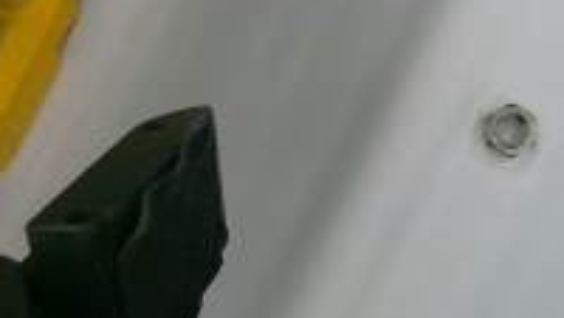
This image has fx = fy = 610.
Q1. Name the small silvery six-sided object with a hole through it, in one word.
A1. Nut

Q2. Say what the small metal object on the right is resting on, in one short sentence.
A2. The hex nut is on a pale, smooth surface.

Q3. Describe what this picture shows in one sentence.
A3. A dark gripper finger reaches in from the lower left over a pale surface with a metal hex nut on the right and part of something yellow in the top left corner.

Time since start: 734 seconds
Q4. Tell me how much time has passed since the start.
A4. 734 seconds

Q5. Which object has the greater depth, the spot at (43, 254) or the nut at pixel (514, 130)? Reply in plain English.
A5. Measured from the camera, the farther of the spot at (43, 254) and the nut at pixel (514, 130) is the nut at pixel (514, 130).

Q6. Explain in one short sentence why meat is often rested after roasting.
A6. Resting lets the juices settle so that less is lost when the meat is cut.

